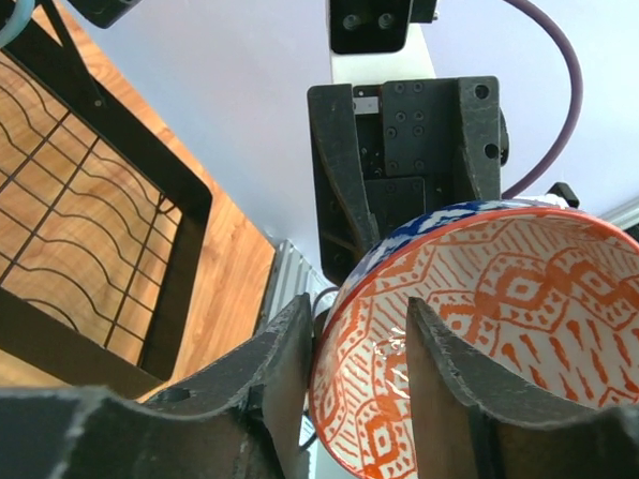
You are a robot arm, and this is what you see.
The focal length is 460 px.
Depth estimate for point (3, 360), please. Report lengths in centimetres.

35.0

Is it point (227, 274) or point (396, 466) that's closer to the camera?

point (396, 466)

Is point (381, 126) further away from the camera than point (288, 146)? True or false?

false

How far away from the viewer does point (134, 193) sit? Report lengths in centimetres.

55.6

